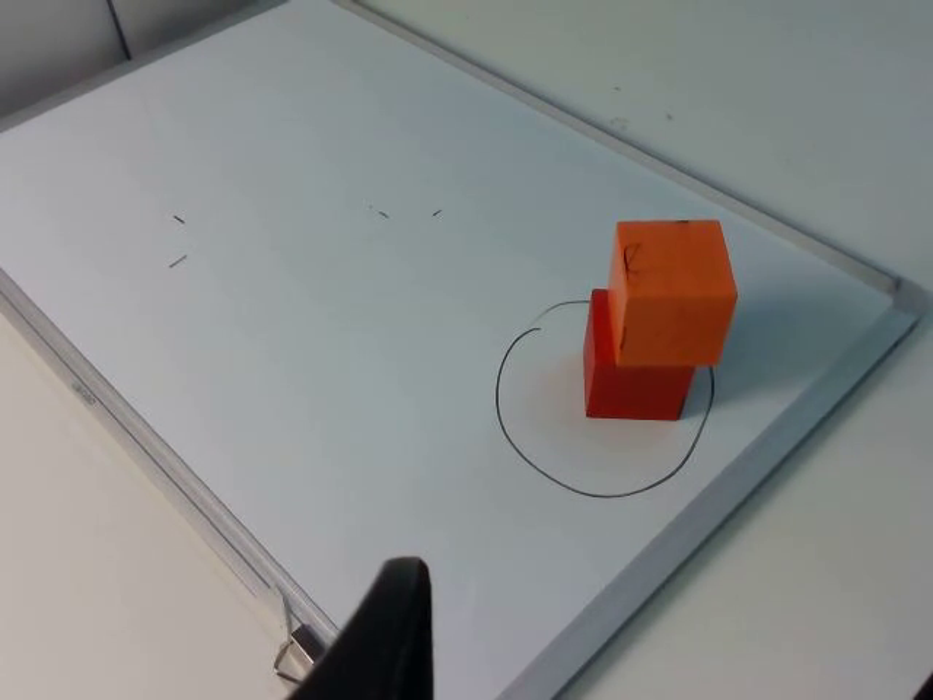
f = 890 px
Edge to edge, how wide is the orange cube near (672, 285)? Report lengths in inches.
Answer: Probably around 2.4 inches.
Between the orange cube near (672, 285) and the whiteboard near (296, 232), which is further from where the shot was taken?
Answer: The whiteboard, I'd say.
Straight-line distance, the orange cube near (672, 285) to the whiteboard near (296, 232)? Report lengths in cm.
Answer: That's roughly 28.3 centimeters.
